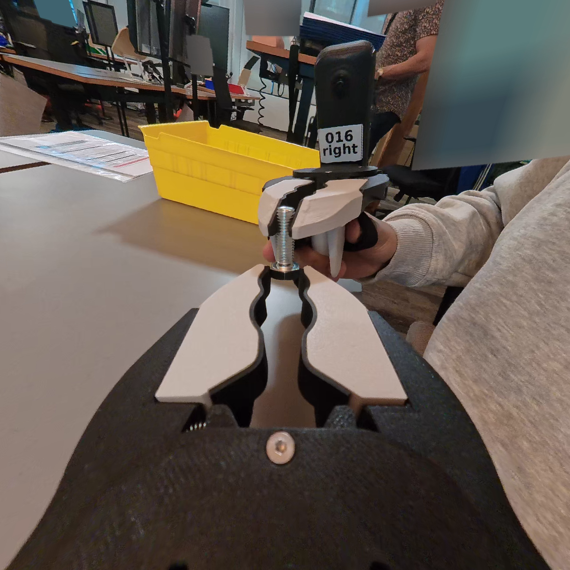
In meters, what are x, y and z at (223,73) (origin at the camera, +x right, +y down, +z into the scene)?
(-0.742, -2.556, 2.894)

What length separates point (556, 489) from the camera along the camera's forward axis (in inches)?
5.37

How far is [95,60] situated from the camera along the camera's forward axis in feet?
8.826

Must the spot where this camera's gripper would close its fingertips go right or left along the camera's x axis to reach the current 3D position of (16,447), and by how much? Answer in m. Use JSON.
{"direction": "left", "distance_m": 0.150}

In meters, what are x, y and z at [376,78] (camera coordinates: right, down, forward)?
(0.596, -1.338, 1.550)

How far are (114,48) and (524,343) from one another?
2.853 metres

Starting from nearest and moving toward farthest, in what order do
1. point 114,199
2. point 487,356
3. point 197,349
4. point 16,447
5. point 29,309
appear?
point 197,349, point 16,447, point 487,356, point 29,309, point 114,199

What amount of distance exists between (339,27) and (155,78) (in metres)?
1.984

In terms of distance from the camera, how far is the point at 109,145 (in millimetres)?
583

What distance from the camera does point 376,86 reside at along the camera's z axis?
1.602 meters

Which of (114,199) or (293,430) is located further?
(114,199)

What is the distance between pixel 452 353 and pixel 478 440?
0.587 ft

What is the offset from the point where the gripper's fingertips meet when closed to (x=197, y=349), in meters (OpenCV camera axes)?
(-0.027, 0.030, -0.067)

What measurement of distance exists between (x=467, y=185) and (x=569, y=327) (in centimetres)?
227.4

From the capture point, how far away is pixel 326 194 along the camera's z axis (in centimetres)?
13.5

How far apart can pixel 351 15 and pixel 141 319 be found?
21.638 ft

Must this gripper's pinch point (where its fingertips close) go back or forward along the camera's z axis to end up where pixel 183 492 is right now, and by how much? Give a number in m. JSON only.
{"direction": "back", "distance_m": 0.100}

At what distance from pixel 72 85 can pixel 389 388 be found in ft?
8.956

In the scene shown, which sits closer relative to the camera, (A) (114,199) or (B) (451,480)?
(B) (451,480)

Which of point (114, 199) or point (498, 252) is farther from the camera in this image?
point (114, 199)

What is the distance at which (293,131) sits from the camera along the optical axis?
1522 millimetres

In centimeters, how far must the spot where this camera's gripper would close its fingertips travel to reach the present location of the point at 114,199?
37.7

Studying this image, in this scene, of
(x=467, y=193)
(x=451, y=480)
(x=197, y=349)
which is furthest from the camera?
(x=467, y=193)

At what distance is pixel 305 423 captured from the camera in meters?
0.175

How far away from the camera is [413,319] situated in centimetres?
143.8

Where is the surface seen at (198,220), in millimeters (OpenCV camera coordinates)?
(-137, -102, 379)

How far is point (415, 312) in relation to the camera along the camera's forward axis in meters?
1.486
